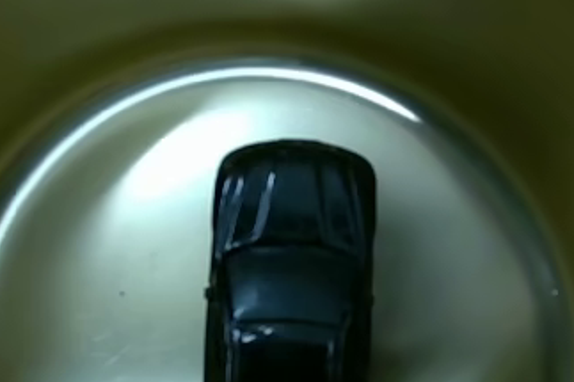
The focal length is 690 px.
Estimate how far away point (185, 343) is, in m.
0.14
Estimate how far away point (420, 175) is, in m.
0.14
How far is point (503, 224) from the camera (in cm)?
13.6
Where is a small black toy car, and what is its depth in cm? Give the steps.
Position in the image: (290, 333)
Edges: (205, 346), (368, 351)
Apparent size = √((368 - 205)² + (351 - 346)²) = 163 px
Physical size ≈ 2.5 cm
Distance = focal length × physical size / apparent size = 690 × 2.5 / 163 = 10.6 cm
